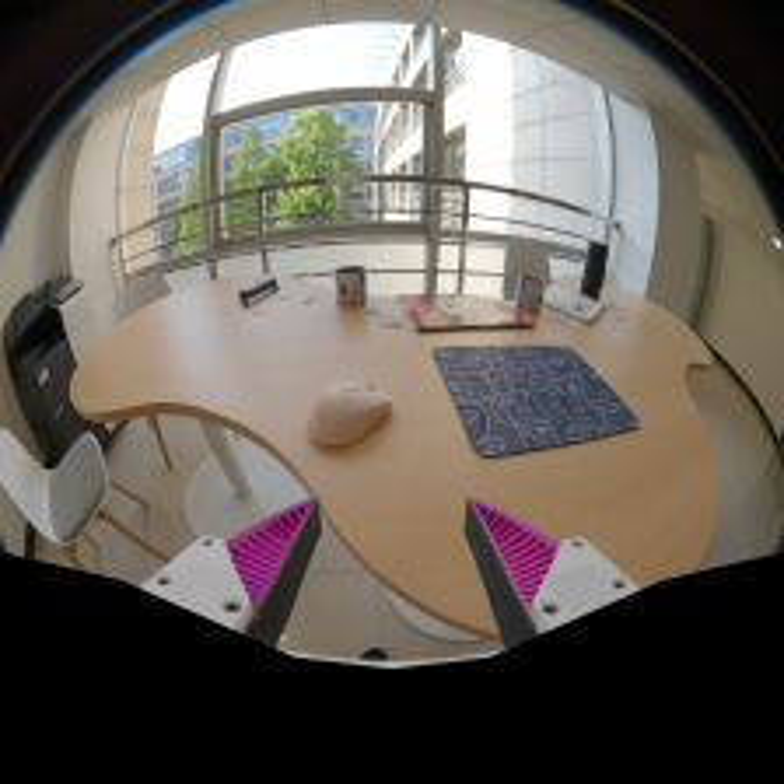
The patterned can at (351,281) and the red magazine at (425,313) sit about 0.177 metres from each other.
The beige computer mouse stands 0.037 metres high.
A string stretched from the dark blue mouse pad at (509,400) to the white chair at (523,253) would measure 1.506 metres.
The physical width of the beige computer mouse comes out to 0.087 metres.
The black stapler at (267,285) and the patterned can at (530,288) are 0.711 metres apart.
